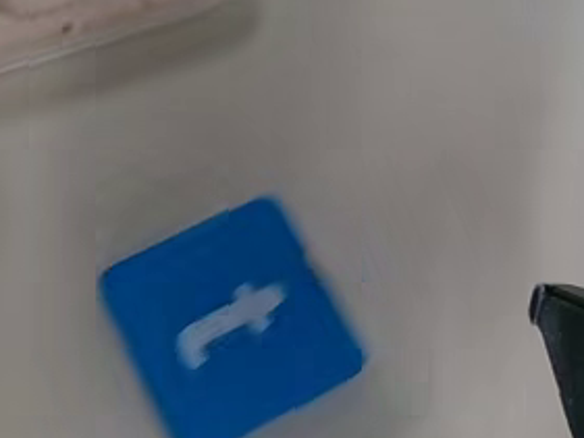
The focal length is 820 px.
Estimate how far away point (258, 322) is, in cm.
12.1
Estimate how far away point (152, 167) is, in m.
0.142
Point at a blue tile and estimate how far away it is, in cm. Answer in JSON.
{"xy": [235, 333], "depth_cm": 12.0}
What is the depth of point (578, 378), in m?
0.092
